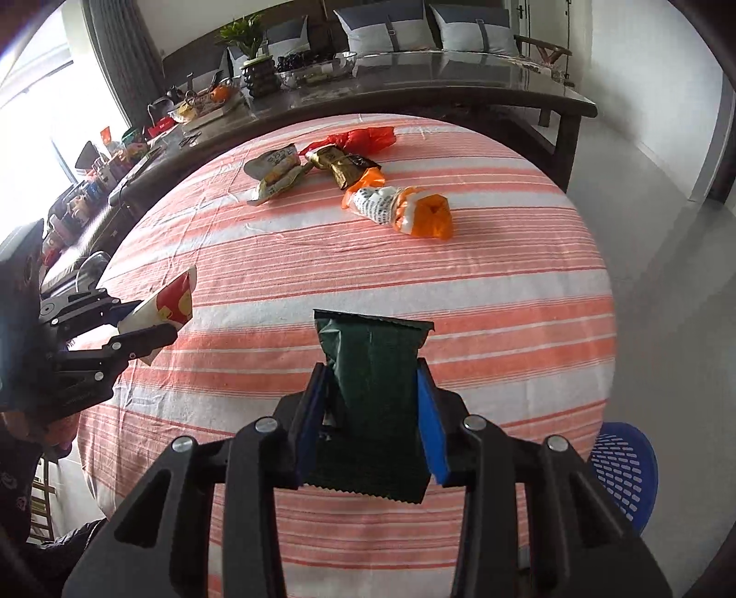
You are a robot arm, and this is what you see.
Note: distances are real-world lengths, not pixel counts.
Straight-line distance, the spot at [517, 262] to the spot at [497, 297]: 4 cm.
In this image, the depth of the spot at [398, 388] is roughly 10 cm.
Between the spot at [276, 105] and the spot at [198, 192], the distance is 32 cm.
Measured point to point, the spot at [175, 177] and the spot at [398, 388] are 70 cm apart.
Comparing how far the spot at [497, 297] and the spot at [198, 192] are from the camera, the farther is the spot at [198, 192].
